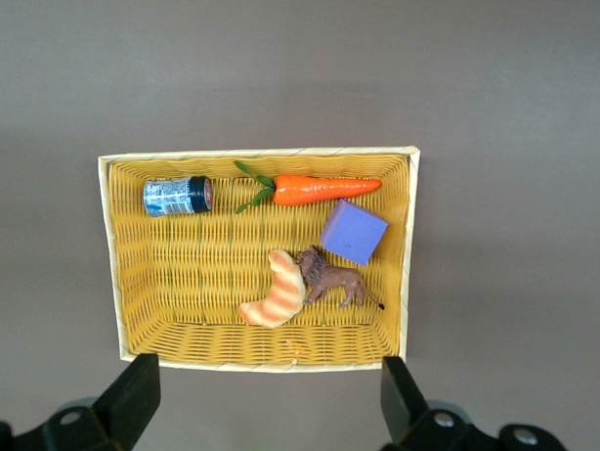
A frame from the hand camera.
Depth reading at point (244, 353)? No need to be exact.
~529 mm
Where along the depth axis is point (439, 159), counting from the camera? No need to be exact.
~512 mm
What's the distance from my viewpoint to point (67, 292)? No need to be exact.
~562 mm
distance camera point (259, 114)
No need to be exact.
~509 mm
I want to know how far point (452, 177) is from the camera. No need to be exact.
~515 mm
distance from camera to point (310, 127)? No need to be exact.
~509 mm
